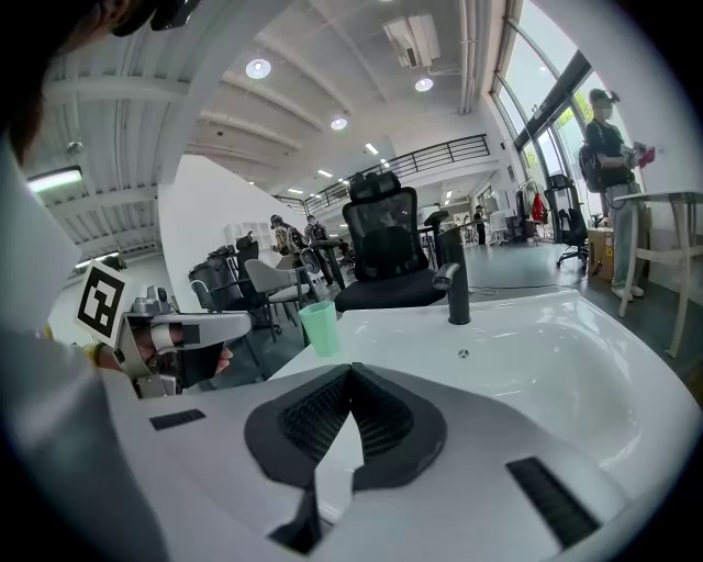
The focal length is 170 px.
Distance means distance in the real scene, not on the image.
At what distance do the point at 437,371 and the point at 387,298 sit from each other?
1.467ft

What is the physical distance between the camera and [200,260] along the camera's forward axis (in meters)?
2.135

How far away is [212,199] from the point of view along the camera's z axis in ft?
8.133

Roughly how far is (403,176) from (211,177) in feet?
17.595

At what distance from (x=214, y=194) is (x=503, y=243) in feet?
24.431

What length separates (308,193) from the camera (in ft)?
21.727

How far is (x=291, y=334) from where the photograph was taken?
1.603m

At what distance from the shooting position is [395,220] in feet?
3.345

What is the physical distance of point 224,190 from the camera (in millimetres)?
2751

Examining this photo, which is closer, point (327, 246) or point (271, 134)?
point (327, 246)

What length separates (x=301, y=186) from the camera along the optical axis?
630.4 cm

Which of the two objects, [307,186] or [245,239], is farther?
[307,186]

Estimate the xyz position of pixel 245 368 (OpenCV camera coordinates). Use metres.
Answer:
(-0.687, 0.560, 0.882)

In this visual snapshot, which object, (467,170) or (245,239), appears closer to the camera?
(245,239)

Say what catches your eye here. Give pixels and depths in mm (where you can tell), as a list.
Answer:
- broad white basin (549, 352)
- black faucet (458, 289): 270 mm

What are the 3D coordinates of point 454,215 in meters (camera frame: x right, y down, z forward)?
(3.787, -2.446, 5.412)

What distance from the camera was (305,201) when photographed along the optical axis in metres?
6.643

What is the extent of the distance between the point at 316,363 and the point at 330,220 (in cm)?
646.9
